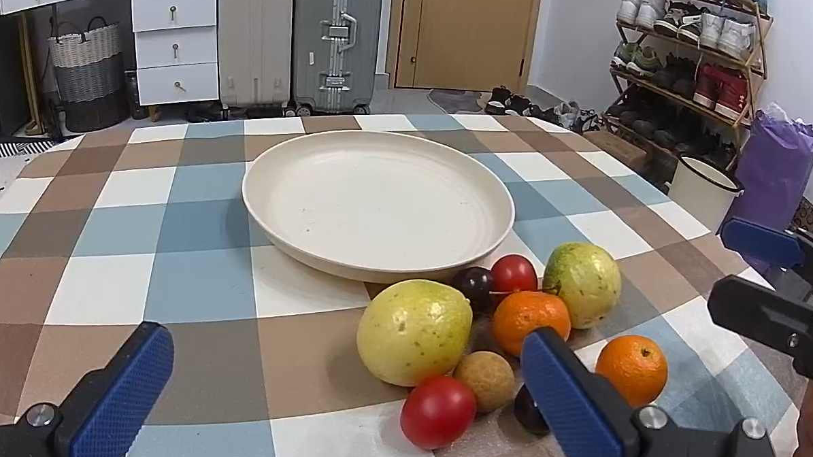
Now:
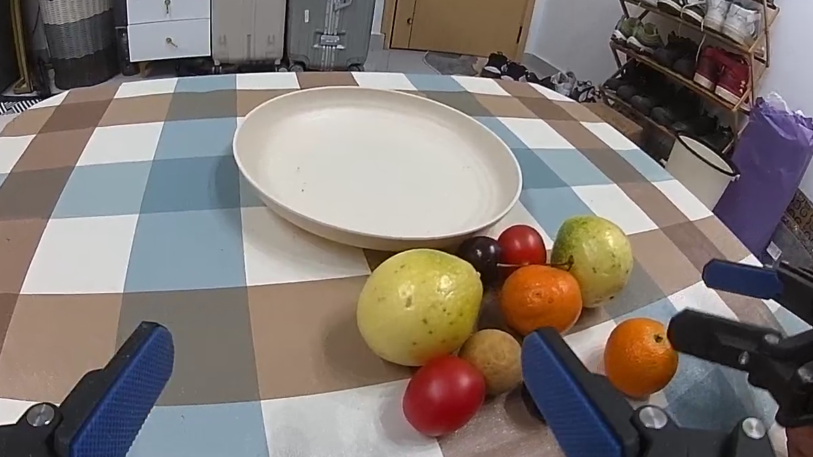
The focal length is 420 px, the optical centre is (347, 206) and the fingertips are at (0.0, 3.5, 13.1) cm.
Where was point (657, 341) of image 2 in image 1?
[644, 355]
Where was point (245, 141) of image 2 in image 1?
[253, 185]
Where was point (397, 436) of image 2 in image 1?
[396, 450]
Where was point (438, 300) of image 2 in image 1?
[428, 324]
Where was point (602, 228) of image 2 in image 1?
[589, 253]
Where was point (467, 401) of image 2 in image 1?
[459, 417]
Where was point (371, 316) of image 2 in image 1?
[369, 341]
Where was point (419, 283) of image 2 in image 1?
[411, 310]
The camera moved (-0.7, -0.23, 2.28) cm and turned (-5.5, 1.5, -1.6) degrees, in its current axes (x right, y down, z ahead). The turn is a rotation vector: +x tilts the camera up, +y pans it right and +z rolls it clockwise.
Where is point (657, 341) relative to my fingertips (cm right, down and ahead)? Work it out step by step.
Match in image 1: (644, 355)
Lens distortion: too large to triangulate
Estimated depth ≈ 18.2 cm
Right of the camera ≈ 17.7 cm
Down from the camera ≈ 7.7 cm
From the fingertips = (right, down, depth) - fingertips = (17.7, 7.7, 18.2) - (0.0, 3.5, 13.1) = (17.7, 4.2, 5.1) cm
Between the fingers? no
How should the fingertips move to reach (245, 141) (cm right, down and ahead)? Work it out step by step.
Match in image 1: (253, 185)
Lens distortion: small
With the camera's turn undone = (253, 185) rotated by (5.5, -1.5, 1.6) degrees = (242, 141)
Shift in x = 242 - 245 = -3 px, too small to triangulate
Estimated depth ≈ 33.7 cm
Right of the camera ≈ -8.5 cm
Down from the camera ≈ -5.4 cm
From the fingertips = (right, down, depth) - fingertips = (-8.5, -5.4, 33.7) - (0.0, 3.5, 13.1) = (-8.5, -8.9, 20.6) cm
Between the fingers? no
